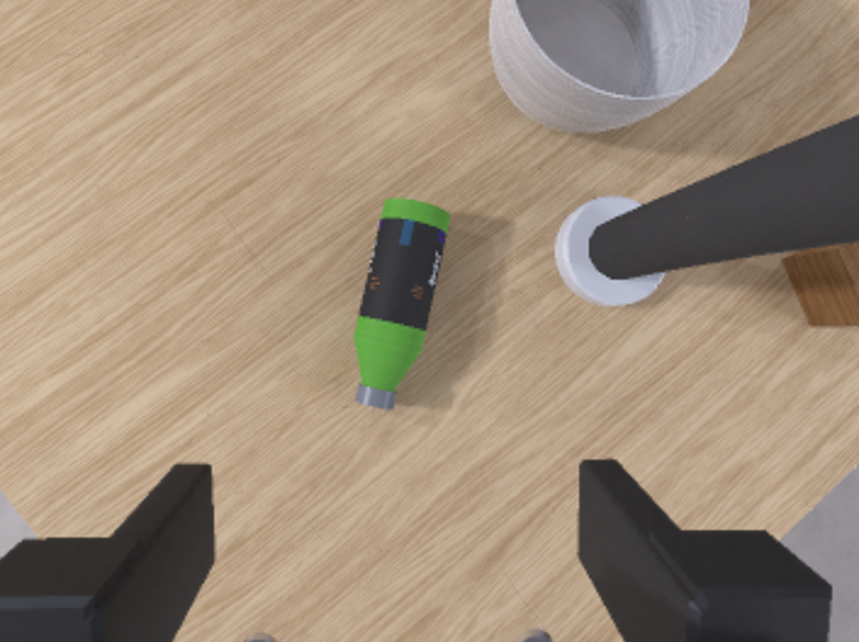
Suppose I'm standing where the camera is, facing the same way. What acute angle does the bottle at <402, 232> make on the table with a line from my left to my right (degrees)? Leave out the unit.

78

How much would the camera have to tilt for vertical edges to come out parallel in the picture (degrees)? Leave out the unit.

82

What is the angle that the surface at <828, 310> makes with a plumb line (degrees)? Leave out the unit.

0

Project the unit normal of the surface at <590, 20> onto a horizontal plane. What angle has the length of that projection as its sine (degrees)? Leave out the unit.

0

